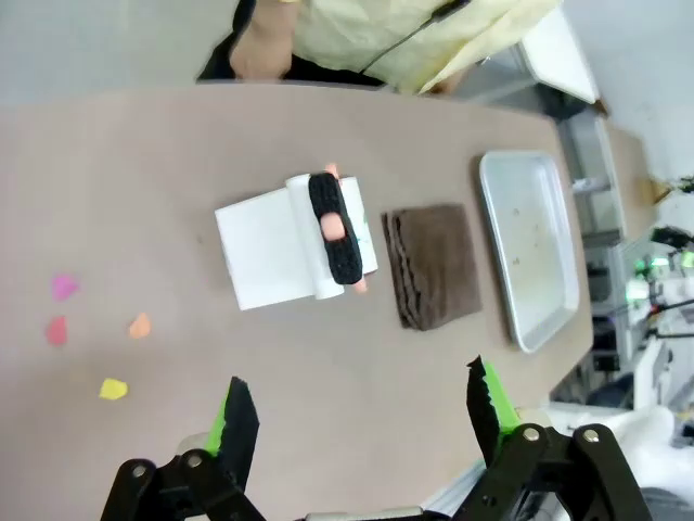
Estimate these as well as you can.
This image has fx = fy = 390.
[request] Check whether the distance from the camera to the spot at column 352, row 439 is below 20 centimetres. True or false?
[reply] false
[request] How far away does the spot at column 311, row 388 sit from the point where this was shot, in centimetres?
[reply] 42.2 centimetres
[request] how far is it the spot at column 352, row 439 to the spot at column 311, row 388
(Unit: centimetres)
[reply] 9.1 centimetres
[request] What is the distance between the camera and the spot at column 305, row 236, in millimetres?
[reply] 333 millimetres
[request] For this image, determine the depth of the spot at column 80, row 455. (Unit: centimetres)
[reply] 27.1 centimetres
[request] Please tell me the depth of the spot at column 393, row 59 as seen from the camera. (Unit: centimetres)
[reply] 54.1 centimetres
